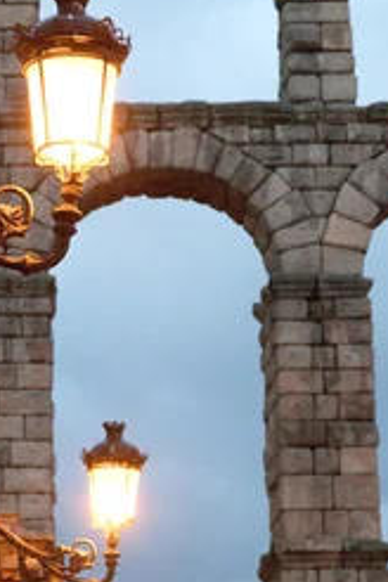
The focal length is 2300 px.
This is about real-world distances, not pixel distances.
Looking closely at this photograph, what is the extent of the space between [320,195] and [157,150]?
78.2 inches

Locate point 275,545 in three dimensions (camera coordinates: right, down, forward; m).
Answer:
(0.92, 2.86, 25.92)

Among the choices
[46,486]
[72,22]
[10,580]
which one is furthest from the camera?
[46,486]

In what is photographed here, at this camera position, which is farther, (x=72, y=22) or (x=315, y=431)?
(x=315, y=431)

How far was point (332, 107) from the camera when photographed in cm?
2726

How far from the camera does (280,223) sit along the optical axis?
26.9 m

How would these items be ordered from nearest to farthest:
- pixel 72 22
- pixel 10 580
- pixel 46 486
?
pixel 72 22
pixel 10 580
pixel 46 486

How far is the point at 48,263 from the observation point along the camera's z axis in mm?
7941

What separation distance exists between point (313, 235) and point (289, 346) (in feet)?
4.63

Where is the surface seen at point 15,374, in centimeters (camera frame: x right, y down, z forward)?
(-202, 95, 2600)

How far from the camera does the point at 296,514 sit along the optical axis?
25.9 m

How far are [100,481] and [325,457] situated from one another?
12217 mm

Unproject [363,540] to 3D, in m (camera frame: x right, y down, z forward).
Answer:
(1.88, 2.77, 25.62)

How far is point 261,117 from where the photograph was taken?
2727 centimetres

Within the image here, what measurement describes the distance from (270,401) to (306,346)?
1.03 m

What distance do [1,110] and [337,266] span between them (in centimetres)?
434

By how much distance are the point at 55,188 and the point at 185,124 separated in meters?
1.72

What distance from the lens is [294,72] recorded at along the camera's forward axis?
27.4 m

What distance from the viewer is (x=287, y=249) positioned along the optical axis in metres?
26.9

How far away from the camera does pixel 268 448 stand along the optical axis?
27.4m

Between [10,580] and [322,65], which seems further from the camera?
[322,65]

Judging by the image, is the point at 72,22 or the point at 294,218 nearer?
the point at 72,22

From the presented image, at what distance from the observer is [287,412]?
26.2 meters
